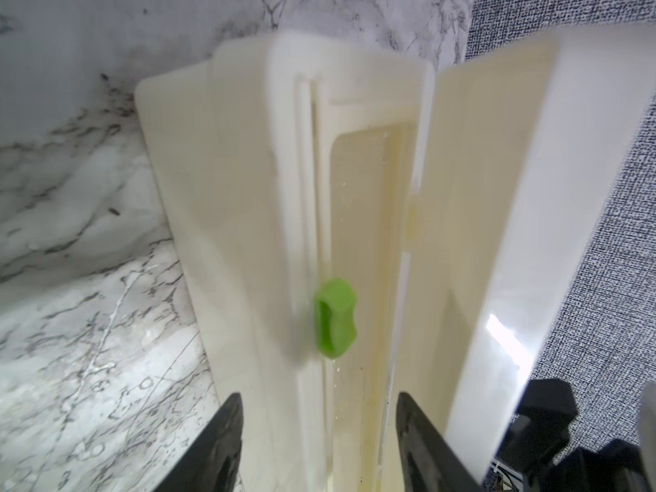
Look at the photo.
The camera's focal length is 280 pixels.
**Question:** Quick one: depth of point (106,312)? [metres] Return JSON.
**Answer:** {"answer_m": 0.10}

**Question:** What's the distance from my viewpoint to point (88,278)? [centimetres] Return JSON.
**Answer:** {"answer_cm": 9}

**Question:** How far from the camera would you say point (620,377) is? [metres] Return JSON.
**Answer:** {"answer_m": 0.47}

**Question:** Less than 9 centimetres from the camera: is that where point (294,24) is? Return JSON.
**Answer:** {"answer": false}

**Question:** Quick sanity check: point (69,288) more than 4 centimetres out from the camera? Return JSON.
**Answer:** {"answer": true}

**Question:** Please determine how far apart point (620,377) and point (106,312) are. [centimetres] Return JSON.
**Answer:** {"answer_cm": 70}

